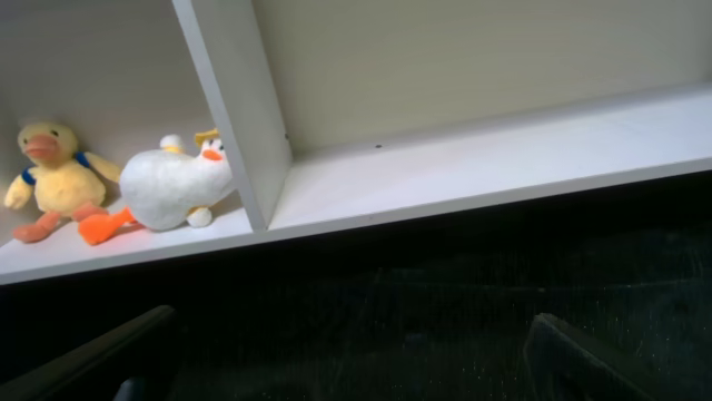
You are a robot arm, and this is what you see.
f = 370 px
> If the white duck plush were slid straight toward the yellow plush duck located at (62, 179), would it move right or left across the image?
left
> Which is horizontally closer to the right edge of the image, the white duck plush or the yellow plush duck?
the white duck plush
